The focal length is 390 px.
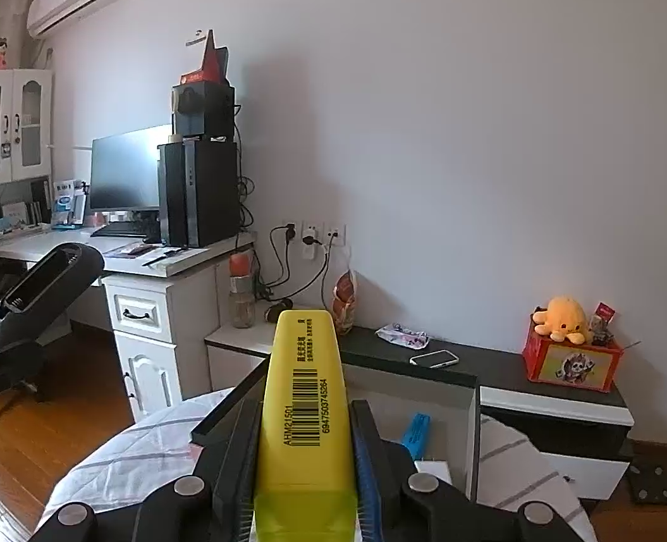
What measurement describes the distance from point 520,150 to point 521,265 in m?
0.395

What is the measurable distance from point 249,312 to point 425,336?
0.634 meters

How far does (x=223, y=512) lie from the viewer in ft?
0.211

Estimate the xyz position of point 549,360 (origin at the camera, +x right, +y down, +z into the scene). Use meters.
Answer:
(0.700, 0.266, 1.090)

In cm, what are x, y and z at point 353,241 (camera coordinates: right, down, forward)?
(7.2, -10.9, 142.6)

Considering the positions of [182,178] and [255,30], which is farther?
[255,30]

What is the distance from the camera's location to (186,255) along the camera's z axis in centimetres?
117.4

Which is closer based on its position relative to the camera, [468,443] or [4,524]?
[468,443]

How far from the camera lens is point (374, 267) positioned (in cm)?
142.4

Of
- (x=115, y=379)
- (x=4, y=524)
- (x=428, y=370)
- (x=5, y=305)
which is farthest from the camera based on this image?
(x=115, y=379)

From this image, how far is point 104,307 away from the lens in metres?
1.992

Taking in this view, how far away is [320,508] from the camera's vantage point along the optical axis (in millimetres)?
78

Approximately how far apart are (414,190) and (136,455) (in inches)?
46.62

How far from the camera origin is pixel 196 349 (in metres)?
1.231

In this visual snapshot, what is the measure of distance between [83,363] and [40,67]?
194.2cm

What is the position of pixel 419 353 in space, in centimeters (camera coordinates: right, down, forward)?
(29.6, 27.7, 128.7)

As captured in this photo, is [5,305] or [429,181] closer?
[5,305]

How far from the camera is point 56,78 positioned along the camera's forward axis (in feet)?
5.635

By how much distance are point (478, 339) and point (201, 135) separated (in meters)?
1.216

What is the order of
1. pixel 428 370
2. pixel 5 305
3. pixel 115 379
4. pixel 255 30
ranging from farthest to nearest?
pixel 115 379 > pixel 255 30 > pixel 428 370 > pixel 5 305

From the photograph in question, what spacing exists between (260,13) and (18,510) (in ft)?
6.816

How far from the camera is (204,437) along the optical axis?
33.7 centimetres

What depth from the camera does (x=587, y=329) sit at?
1.072 meters
